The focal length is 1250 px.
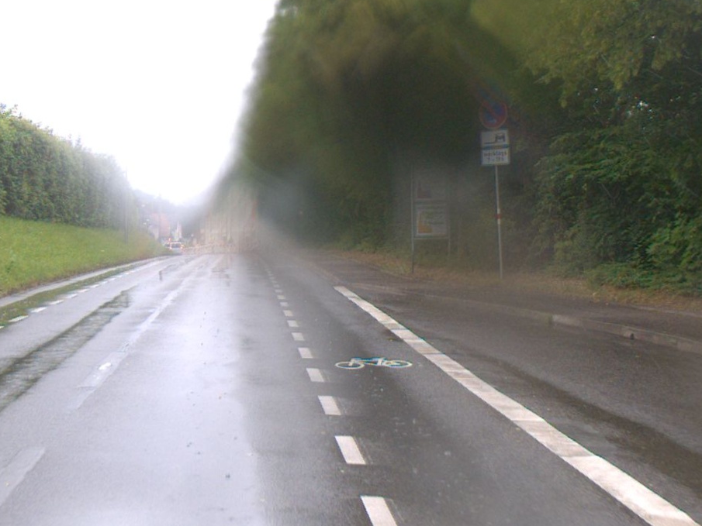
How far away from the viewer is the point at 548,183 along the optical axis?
25.2m

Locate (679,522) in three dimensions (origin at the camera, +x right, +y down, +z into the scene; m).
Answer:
(1.64, 1.23, 6.48)

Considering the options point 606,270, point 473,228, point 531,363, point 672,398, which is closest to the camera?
point 672,398

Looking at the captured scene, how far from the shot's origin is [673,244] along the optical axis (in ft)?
68.4

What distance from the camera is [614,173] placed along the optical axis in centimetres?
2175

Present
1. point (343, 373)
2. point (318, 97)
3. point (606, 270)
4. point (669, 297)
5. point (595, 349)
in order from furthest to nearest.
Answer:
point (318, 97)
point (606, 270)
point (669, 297)
point (595, 349)
point (343, 373)

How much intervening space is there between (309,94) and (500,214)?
10755mm

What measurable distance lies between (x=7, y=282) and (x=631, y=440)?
721 inches

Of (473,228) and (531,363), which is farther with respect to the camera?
(473,228)

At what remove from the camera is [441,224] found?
29.3 metres

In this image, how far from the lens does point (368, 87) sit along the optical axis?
96.3ft

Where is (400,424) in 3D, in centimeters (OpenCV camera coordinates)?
(36, 113, 929)

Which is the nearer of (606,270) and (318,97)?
(606,270)

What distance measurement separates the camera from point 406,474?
7469mm

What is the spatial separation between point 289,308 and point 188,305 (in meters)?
1.68

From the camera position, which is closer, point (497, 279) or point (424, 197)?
point (497, 279)

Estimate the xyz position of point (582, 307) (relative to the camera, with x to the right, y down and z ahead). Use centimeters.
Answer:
(340, 63, 1887)

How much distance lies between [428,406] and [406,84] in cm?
2142

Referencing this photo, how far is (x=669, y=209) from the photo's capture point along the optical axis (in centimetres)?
2193

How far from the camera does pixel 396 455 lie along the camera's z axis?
26.8 feet

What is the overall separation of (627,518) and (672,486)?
889 millimetres

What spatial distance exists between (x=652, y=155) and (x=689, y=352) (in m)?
7.96

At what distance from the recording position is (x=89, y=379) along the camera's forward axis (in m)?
11.3
